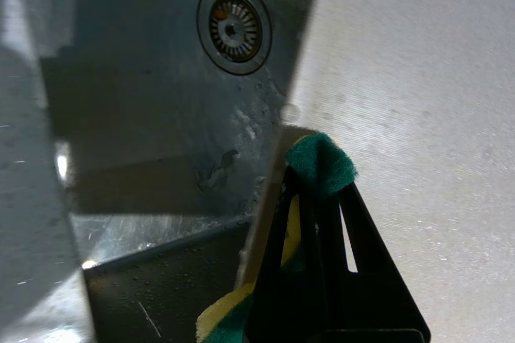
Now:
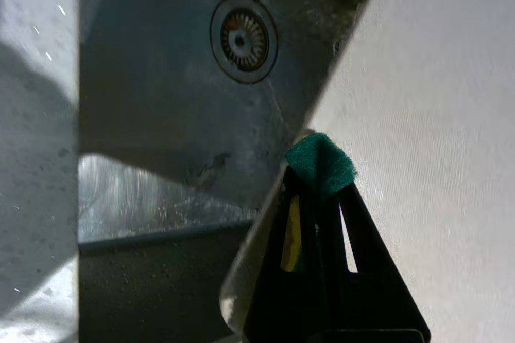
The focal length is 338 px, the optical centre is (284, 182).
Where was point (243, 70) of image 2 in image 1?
[238, 61]
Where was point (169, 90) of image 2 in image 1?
[165, 97]
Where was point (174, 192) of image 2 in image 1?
[186, 198]
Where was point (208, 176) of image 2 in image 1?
[218, 176]
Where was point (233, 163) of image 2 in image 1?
[242, 159]
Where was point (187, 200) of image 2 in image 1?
[201, 204]
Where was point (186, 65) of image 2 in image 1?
[178, 67]
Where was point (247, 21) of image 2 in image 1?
[235, 8]
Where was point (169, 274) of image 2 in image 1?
[192, 283]
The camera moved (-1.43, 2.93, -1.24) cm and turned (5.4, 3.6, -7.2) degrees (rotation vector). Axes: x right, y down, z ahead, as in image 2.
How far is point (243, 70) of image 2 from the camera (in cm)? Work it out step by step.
Match in image 1: (238, 61)
Lens distortion: small
Corrected for the turn = (238, 61) rotated by (-5.4, -3.6, 7.2) degrees = (231, 89)
Parallax in y = 89 - 70 = 19 px
Pixels from centre = 89 - 182 = -93 px
Depth = (focal length · move down - pixels from centre · move ahead) / parallax = (338 · 2.93 - (-93) · (-1.24)) / 19 = (990.34 - 115.32) / 19 = 875.02 / 19 = 46.1 cm
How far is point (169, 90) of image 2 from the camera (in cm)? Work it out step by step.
Match in image 1: (165, 97)
Lens distortion: small
Corrected for the turn = (165, 97) rotated by (-5.4, -3.6, 7.2) degrees = (153, 113)
Parallax in y = 113 - 90 = 23 px
Pixels from centre = 113 - 182 = -69 px
Depth = (focal length · move down - pixels from centre · move ahead) / parallax = (338 · 2.93 - (-69) · (-1.24)) / 23 = (990.34 - 85.56) / 23 = 904.78 / 23 = 39.3 cm
